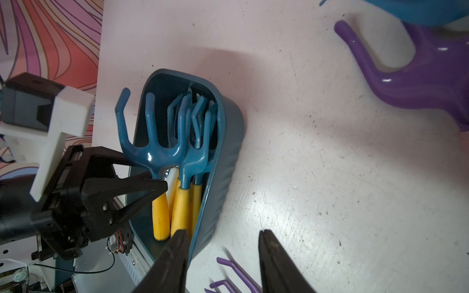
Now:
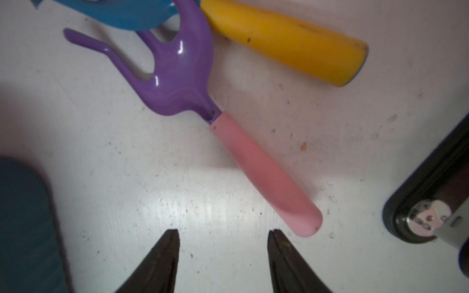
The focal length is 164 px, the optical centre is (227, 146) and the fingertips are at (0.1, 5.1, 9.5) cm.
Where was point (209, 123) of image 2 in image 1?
[462, 129]
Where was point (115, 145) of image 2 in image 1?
[314, 119]
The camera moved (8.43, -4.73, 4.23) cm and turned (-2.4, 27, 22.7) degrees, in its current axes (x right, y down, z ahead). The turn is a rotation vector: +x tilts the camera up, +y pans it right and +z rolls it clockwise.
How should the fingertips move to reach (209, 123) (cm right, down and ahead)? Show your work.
Same point in image 1: (462, 129)
Lens distortion: small
With the camera's turn undone = (462, 129) rotated by (2.4, -27, -22.7) degrees = (302, 81)
Shift in x = 302 - 209 = 93 px
Pixels from centre = 302 - 227 = 75 px
Depth = (focal length × move right - pixels from centre × move ahead) / shift = (164 × 8.43 - 75 × 4.23) / 93 = (1382.52 - 317.25) / 93 = 1065.27 / 93 = 11.5 cm
Right of the camera ≈ -1.2 cm
Down from the camera ≈ -1.4 cm
From the fingertips = (right, down, depth) - fingertips = (-1.2, -1.4, 11.5) - (0.1, 5.1, 9.5) = (-1.3, -6.5, 2.0) cm
Between the fingers? no
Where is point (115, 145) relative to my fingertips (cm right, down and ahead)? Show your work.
Same point in image 1: (314, 119)
Lens distortion: small
With the camera's turn undone = (314, 119) rotated by (2.4, -27, -22.7) degrees = (216, 101)
Shift in x = 216 - 115 = 101 px
Pixels from centre = 216 - 227 = -11 px
Depth = (focal length × move right - pixels from centre × move ahead) / shift = (164 × 8.43 - (-11) × 4.23) / 101 = (1382.52 - (-46.53)) / 101 = 1429.05 / 101 = 14.1 cm
Right of the camera = (x - centre x) × depth / focal length = (115 - 227) × 14.1 / 164 = -9.6 cm
Down from the camera = (y - centre y) × depth / focal length = (145 - 146) × 14.1 / 164 = -0.1 cm
From the fingertips = (right, down, depth) - fingertips = (-9.6, -0.1, 14.1) - (0.1, 5.1, 9.5) = (-9.7, -5.2, 4.6) cm
Between the fingers? no
